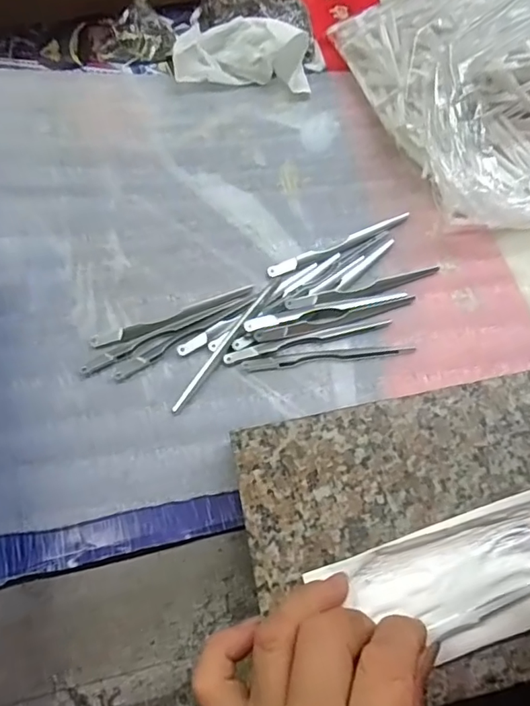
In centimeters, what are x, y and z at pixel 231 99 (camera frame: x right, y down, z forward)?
(-2.5, -18.9, 37.8)

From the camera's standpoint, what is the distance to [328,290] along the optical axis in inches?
12.43

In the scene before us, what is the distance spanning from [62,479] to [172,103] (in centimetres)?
26.9

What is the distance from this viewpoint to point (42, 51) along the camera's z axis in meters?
0.403

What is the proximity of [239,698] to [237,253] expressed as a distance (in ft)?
0.798

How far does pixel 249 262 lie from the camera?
332 millimetres

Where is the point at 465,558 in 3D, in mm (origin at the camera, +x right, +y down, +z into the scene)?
(91, 93, 231)

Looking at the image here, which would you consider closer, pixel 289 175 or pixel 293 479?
pixel 293 479

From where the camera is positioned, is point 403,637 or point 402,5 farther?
point 402,5

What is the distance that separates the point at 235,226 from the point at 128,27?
0.190 meters

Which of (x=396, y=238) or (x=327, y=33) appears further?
(x=327, y=33)

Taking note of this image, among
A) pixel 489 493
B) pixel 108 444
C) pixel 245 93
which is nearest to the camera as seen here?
pixel 489 493

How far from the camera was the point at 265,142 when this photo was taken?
0.368m

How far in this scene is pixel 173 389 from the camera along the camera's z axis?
0.971 ft

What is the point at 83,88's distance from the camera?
1.167 ft

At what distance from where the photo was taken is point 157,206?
13.65 inches

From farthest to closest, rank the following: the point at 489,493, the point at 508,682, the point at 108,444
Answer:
the point at 108,444 > the point at 489,493 > the point at 508,682

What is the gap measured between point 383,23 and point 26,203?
279mm

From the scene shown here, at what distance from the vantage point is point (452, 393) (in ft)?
0.875

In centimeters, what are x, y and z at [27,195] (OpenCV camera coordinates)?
(-15.6, -10.4, 33.5)

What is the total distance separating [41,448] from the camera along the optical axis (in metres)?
0.281

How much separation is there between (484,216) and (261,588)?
248mm

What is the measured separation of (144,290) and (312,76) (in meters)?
0.221
